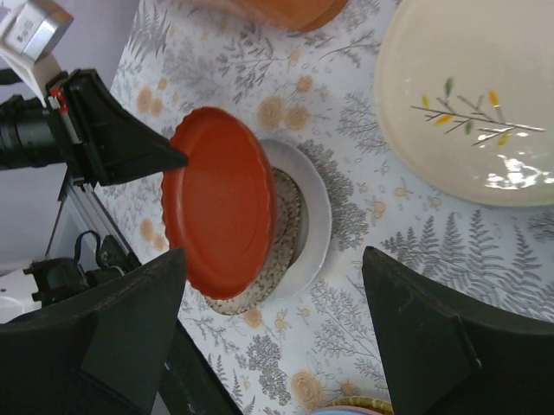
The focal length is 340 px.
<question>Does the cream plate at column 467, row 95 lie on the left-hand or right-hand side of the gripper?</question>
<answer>It's right for the cream plate at column 467, row 95.</answer>
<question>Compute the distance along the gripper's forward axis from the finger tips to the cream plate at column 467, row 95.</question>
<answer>About 15.4cm.</answer>
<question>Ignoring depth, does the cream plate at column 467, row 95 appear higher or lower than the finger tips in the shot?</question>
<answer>The cream plate at column 467, row 95 is higher in the shot.</answer>
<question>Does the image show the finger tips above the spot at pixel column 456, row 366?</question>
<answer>Yes.</answer>
